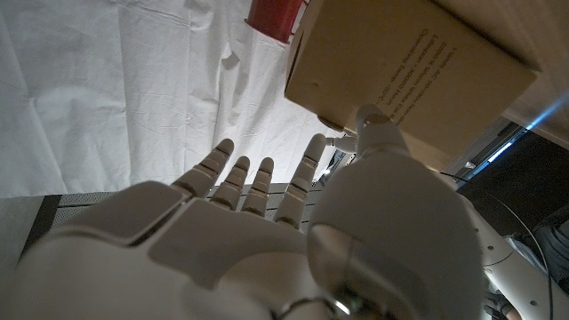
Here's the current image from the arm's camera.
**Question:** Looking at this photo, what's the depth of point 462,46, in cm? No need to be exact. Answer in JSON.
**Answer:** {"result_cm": 12}

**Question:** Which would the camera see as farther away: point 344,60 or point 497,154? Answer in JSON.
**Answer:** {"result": "point 497,154"}

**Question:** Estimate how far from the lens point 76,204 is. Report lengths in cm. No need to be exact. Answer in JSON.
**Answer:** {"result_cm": 141}

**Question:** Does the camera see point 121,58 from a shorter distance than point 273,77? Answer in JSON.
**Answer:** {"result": true}

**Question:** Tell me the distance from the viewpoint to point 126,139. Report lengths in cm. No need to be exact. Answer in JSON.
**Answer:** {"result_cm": 75}

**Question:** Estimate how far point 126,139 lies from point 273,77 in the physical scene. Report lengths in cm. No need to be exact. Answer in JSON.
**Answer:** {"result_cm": 62}

